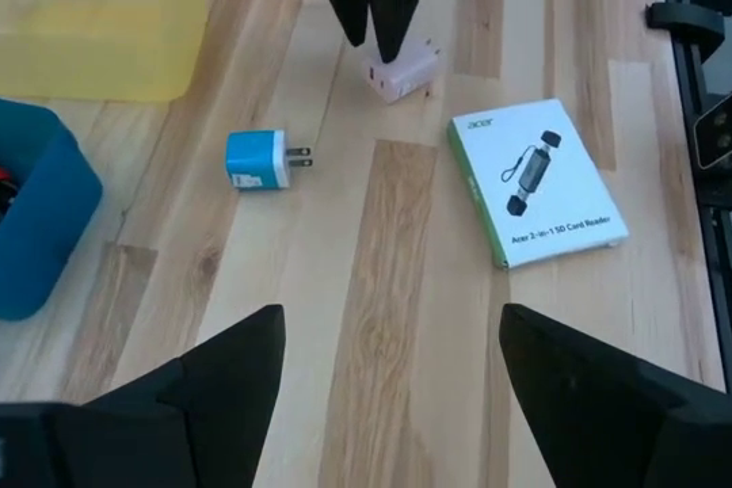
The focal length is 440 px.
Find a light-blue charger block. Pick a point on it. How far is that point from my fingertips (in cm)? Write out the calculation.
Where the fingertips would meet: at (397, 325), depth ≈ 11.0 cm
Light-blue charger block: at (256, 160), depth ≈ 28.9 cm
Ahead = object depth − fingertip depth = 28.9 − 11.0 = 17.9 cm
Right of the fingertips ≈ -7.6 cm
Down from the fingertips ≈ -7.7 cm
Straight-line distance = √(ahead² + right² + down²) = √(17.9² + (-7.6)² + (-7.7)²) = 20.9 cm
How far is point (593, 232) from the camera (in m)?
0.286
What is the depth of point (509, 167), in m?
0.306
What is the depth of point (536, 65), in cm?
36.7
